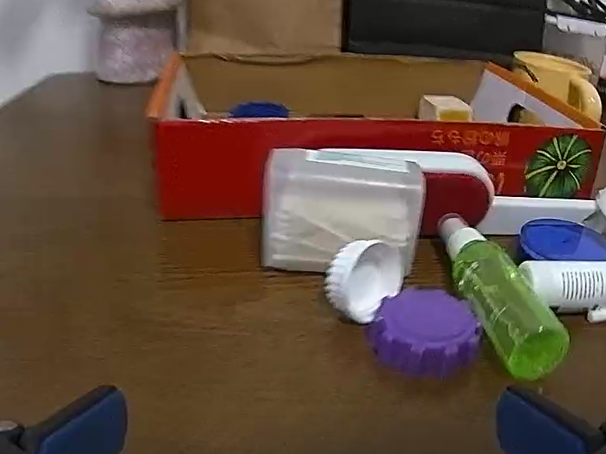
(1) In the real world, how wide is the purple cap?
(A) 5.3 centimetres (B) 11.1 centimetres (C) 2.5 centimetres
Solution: A
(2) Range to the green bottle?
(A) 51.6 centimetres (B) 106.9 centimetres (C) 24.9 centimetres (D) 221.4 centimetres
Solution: C
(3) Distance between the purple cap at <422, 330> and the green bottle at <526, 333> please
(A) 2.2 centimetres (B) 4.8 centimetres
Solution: B
